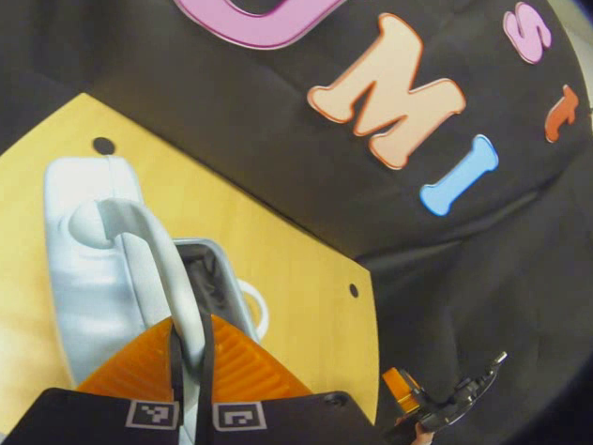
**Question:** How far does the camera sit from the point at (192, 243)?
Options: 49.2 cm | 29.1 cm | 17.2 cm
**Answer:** 49.2 cm

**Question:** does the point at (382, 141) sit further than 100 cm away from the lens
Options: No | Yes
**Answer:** No

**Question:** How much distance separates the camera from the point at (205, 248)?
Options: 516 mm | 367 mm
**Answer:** 516 mm

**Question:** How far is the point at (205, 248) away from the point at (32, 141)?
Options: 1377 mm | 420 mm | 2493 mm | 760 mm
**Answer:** 420 mm

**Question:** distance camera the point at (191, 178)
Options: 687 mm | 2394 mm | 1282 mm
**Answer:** 687 mm

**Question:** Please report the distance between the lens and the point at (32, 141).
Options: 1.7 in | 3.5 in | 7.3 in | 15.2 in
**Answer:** 15.2 in

